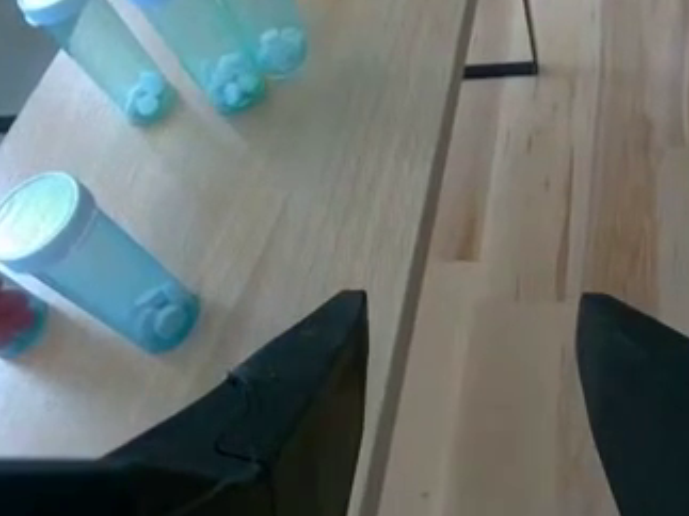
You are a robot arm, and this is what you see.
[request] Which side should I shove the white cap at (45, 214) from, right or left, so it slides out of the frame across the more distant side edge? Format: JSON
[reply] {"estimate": "left"}
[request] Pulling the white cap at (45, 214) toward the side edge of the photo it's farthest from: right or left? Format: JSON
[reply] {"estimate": "right"}
